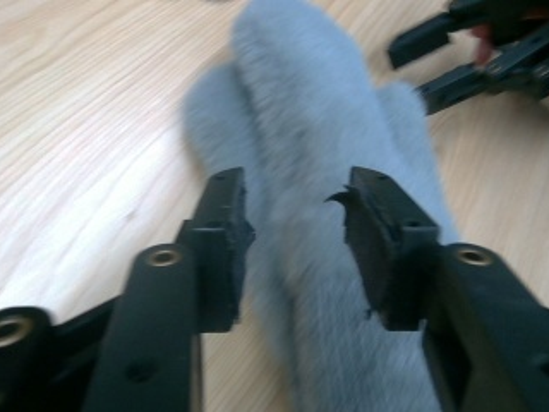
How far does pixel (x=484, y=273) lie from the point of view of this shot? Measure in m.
Approx. 0.070 metres
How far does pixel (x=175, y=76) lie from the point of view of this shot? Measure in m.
Approx. 0.226 metres
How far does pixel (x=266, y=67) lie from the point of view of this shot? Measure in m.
Approx. 0.193 metres
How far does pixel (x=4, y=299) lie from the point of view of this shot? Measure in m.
Approx. 0.155 metres
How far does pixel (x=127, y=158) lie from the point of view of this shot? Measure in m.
Approx. 0.196 metres
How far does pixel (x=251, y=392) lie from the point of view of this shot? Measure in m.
Approx. 0.163 metres
